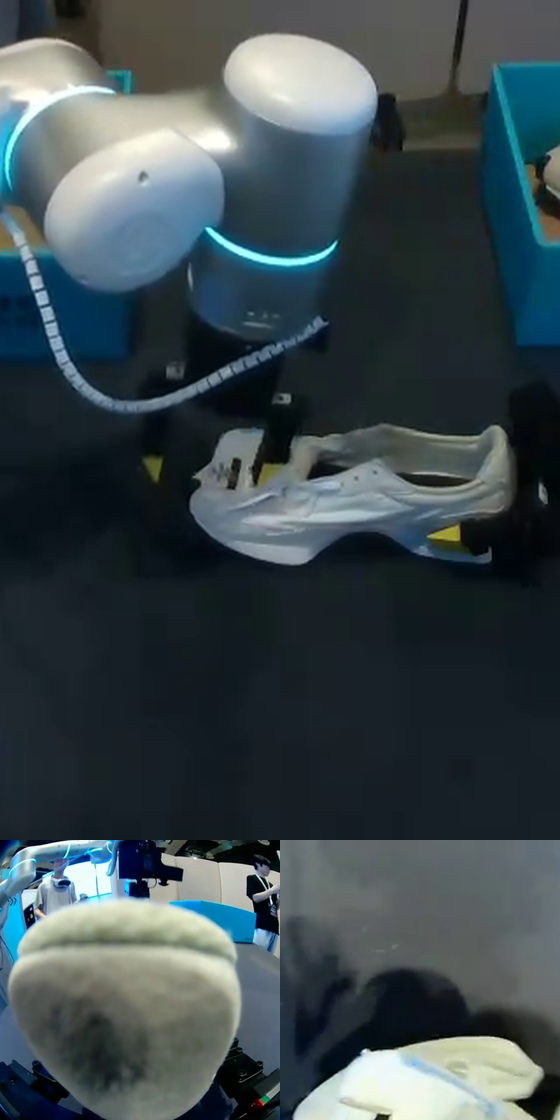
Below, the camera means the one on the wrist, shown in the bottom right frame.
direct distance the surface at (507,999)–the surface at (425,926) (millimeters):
73
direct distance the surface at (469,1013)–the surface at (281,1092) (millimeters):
135
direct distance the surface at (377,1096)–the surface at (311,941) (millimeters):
107
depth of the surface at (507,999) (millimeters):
180
